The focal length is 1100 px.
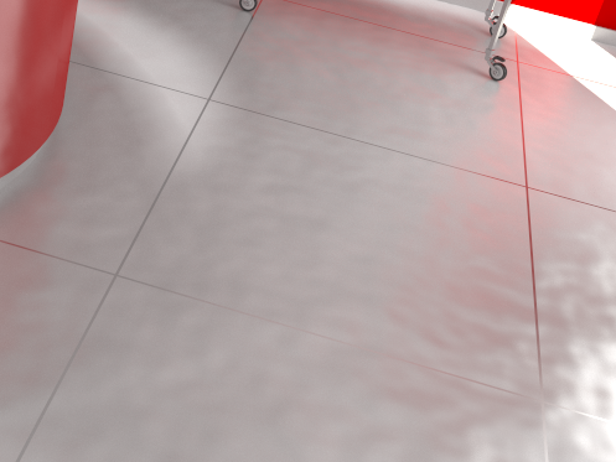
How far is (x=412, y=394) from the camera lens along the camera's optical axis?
12.1ft

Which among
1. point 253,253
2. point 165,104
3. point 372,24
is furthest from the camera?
point 372,24

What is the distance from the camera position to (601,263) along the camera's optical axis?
4.68 metres

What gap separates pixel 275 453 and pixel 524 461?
2.64 ft

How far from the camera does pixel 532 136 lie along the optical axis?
5.56 m

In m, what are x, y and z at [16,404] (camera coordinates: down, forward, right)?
(0.51, 3.19, -0.85)

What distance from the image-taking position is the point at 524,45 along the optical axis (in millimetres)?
6615

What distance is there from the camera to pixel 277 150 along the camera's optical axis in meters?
4.83

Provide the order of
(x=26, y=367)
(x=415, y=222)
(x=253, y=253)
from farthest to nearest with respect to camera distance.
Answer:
(x=415, y=222) > (x=253, y=253) > (x=26, y=367)

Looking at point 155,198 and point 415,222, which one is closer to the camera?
point 155,198

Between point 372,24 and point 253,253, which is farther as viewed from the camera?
point 372,24

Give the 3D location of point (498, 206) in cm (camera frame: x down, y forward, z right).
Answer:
(-11, 488, 82)

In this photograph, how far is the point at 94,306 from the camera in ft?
11.9

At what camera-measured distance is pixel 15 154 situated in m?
3.99

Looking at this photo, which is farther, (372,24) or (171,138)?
(372,24)

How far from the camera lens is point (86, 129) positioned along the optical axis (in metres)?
4.59

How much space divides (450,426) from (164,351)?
94 cm

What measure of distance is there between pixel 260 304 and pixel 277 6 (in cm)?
282

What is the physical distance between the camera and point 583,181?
5.27 m

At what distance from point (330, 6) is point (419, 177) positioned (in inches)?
74.2

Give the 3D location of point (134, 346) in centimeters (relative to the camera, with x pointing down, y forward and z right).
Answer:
(37, 353, -56)

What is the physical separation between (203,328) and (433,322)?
34.1 inches

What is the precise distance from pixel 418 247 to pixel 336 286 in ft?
1.68
